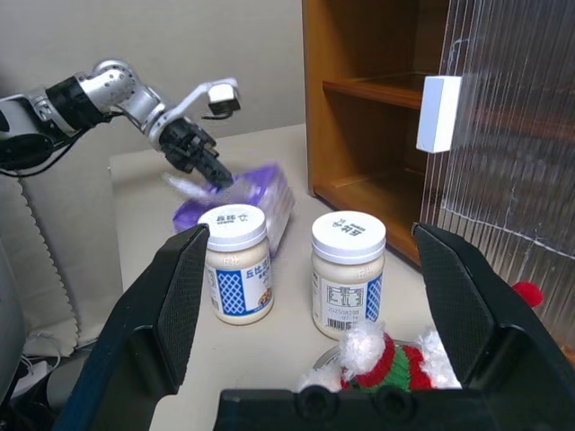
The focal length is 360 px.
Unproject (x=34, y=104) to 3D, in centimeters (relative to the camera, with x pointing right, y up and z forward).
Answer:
(-28.8, 12.5, 40.6)

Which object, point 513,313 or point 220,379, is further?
point 220,379

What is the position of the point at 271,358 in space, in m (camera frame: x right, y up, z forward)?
(-0.008, -0.108, 0.260)

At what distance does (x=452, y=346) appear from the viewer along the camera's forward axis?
0.271ft

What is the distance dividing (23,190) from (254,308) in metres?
0.902

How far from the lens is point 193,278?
0.303 feet

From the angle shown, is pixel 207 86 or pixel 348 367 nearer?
pixel 348 367

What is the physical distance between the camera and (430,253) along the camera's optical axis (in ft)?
0.320

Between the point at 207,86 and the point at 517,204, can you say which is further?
the point at 207,86

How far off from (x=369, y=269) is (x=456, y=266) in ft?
0.547

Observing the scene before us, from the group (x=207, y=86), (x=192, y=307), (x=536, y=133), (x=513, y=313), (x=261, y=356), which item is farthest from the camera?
(x=207, y=86)

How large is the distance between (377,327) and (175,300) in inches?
4.94

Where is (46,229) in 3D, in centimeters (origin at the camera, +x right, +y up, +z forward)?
(-65.5, -4.7, 96.9)

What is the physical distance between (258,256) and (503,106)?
198 mm

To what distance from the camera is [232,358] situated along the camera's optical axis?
0.263m

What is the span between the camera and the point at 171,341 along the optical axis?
7.3cm

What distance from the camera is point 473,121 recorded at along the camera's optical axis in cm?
24.7

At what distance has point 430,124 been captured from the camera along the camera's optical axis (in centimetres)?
25.9

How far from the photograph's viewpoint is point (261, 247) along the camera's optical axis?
0.904 ft

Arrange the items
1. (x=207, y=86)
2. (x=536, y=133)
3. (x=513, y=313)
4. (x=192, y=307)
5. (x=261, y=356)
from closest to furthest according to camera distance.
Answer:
1. (x=513, y=313)
2. (x=192, y=307)
3. (x=536, y=133)
4. (x=261, y=356)
5. (x=207, y=86)

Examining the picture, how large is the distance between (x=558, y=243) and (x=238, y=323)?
232 millimetres

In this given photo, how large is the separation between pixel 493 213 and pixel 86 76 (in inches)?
17.92

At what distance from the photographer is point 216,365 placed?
0.259 meters
